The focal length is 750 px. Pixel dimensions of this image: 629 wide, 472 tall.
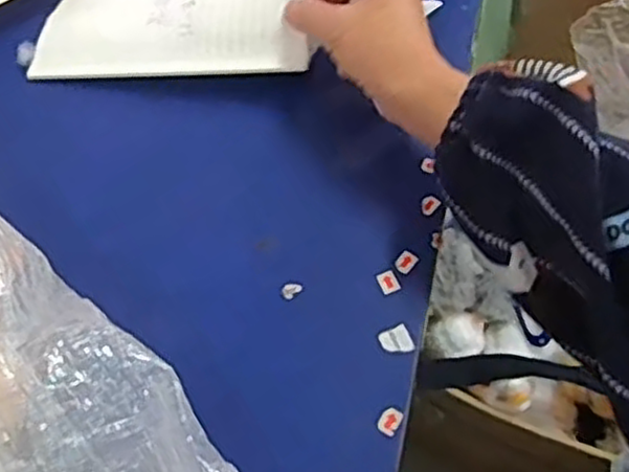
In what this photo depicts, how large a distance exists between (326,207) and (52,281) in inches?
5.90

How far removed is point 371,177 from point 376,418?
0.448 feet

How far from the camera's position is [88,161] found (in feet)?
1.51

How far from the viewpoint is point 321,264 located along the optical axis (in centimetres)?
41.5

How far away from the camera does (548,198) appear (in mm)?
339

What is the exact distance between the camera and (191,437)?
324 millimetres

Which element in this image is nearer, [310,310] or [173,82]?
[310,310]

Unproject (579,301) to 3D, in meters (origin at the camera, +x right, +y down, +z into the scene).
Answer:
(0.124, 0.030, 0.352)

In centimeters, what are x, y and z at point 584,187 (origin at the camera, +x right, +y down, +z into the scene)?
(12.1, -2.2, 33.0)

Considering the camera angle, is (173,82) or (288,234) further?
(173,82)

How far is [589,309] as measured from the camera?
1.144 ft

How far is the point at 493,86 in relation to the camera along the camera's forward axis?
0.35 metres

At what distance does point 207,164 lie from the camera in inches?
17.65

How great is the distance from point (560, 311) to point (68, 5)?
1.258 ft

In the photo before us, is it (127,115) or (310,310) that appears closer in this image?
(310,310)

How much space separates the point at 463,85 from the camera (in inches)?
14.59

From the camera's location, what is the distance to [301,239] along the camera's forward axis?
0.42m

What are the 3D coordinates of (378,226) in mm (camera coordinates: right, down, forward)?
(36, -6, 422)

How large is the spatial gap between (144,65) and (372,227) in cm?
18.8

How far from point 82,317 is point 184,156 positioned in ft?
0.45

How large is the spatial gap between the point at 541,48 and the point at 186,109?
696 mm
